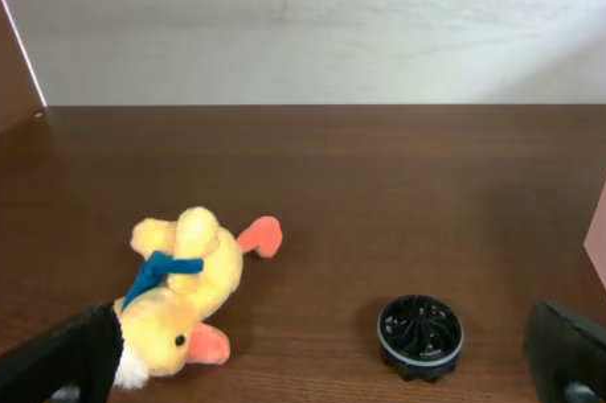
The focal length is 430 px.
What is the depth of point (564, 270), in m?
0.329
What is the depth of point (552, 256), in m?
0.342
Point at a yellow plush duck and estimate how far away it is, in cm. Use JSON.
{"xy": [189, 250], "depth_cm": 27.6}
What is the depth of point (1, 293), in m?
0.341
